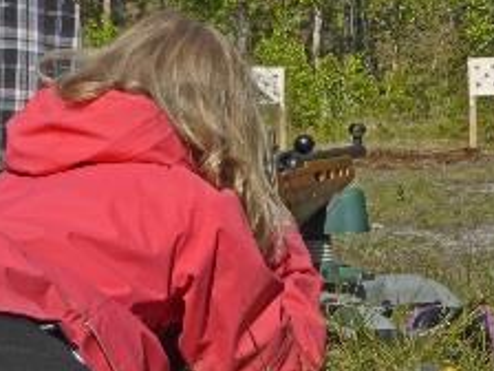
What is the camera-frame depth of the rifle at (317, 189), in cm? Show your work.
Edges: (307, 134), (307, 242)
Physical size parallel to the image plane ~ 28.3 cm
Size in pixels = 242 - 134 = 108 px
Focal length ~ 1720 px
Depth = focal length * physical size / size in pixels = 1720 * 28.3 / 108 = 450.7 cm
